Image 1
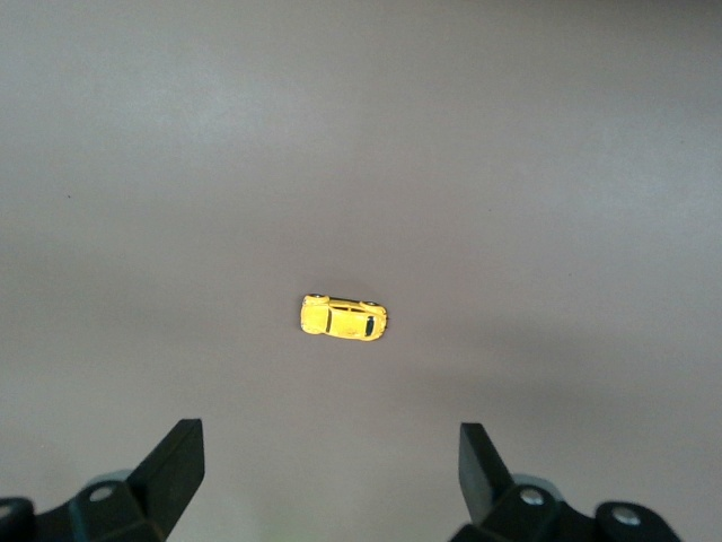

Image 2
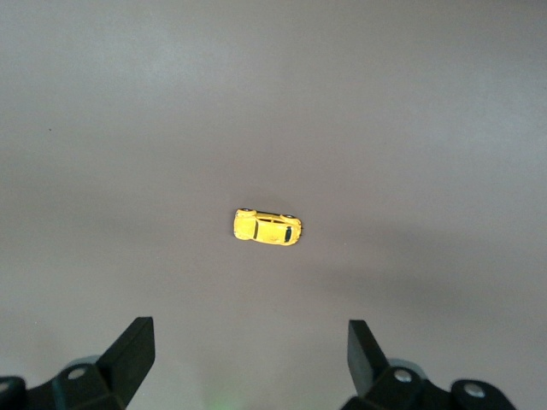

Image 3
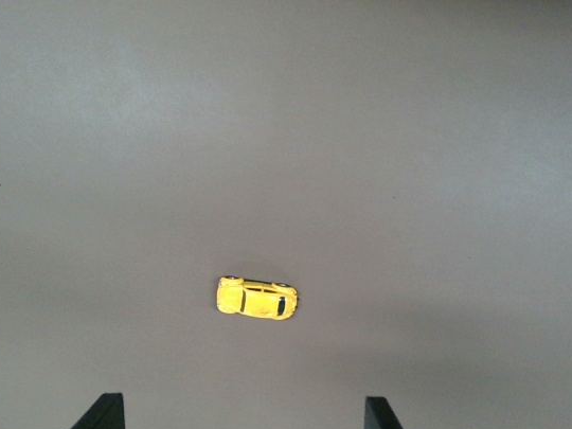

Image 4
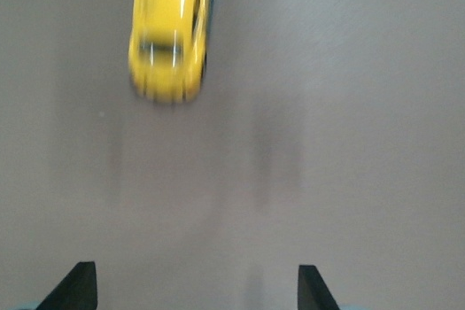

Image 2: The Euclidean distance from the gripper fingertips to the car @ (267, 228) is 34.2 centimetres.
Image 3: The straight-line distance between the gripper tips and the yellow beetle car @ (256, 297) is 36.3 centimetres.
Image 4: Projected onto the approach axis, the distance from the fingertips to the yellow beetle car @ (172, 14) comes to 3.5 centimetres.
